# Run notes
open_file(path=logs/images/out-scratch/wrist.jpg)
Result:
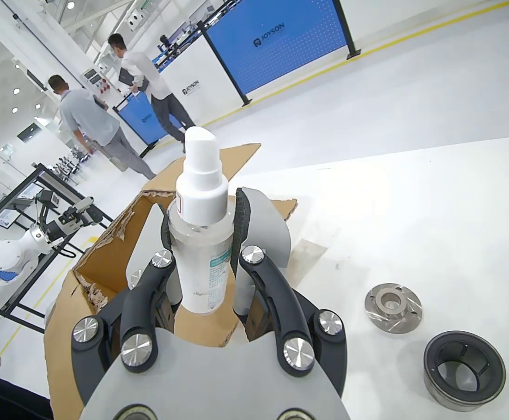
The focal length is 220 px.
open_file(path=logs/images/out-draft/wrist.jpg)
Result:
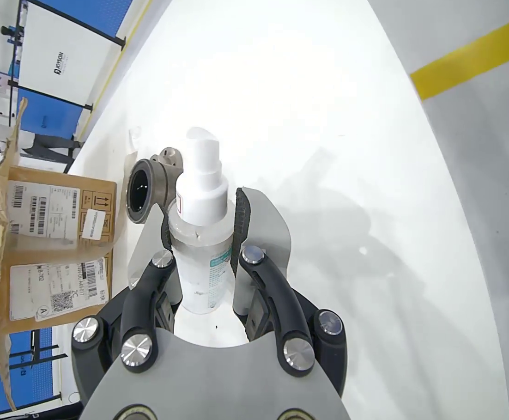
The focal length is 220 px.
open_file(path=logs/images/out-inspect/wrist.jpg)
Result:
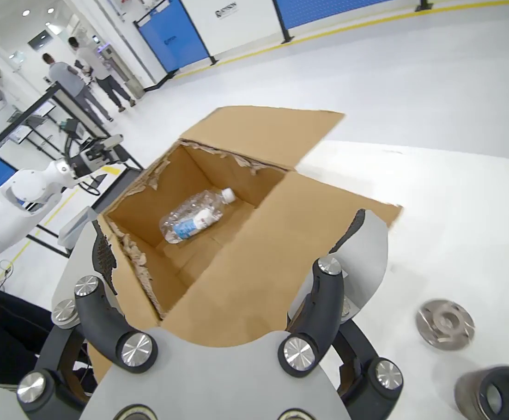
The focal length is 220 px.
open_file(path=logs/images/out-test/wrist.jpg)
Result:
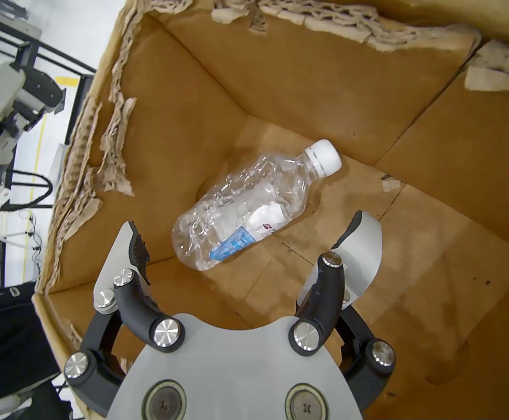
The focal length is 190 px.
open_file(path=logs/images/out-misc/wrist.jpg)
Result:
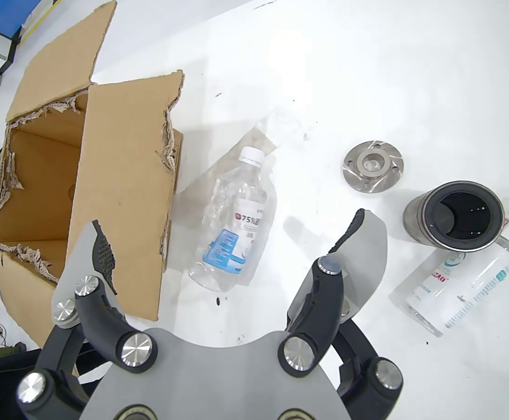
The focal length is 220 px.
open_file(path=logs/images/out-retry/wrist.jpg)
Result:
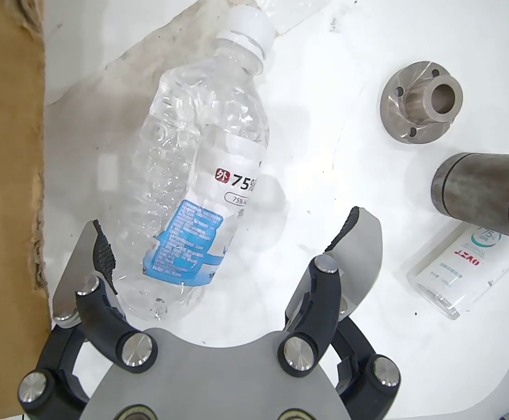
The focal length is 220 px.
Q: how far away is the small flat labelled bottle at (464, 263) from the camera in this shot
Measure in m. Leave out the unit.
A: 0.2
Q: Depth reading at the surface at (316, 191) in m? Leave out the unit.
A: 0.2
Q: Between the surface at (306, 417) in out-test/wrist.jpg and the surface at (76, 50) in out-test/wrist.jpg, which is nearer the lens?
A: surface at (306, 417) in out-test/wrist.jpg
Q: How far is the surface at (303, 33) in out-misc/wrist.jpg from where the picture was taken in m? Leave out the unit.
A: 0.3
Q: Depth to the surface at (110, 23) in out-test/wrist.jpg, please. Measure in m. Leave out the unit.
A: 1.6
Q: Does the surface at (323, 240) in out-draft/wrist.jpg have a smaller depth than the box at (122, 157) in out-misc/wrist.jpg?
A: yes
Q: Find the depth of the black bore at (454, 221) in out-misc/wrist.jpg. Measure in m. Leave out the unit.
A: 0.2
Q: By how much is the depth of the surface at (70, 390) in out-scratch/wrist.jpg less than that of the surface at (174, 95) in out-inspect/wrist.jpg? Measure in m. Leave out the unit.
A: 3.2
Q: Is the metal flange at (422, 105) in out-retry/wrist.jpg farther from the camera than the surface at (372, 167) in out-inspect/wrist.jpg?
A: no
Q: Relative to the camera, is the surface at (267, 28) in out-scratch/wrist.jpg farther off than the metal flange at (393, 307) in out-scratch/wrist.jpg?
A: yes
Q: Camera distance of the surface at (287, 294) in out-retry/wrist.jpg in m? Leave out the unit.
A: 0.2
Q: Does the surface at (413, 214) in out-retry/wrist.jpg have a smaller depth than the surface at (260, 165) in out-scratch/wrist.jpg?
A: yes
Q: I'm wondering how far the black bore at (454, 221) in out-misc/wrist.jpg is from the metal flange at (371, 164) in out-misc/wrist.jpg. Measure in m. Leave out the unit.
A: 0.1
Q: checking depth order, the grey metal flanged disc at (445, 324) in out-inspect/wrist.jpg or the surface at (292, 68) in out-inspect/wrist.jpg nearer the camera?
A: grey metal flanged disc at (445, 324) in out-inspect/wrist.jpg
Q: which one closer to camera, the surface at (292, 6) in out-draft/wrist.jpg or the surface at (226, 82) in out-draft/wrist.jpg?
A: surface at (292, 6) in out-draft/wrist.jpg
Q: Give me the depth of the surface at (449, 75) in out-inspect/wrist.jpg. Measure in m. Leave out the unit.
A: 1.4
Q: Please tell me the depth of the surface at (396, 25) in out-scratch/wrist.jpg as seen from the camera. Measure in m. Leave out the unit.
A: 2.1
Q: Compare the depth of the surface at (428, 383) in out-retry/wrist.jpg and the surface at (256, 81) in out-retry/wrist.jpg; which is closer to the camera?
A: surface at (256, 81) in out-retry/wrist.jpg
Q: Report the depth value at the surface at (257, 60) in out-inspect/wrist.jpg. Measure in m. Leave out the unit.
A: 2.8
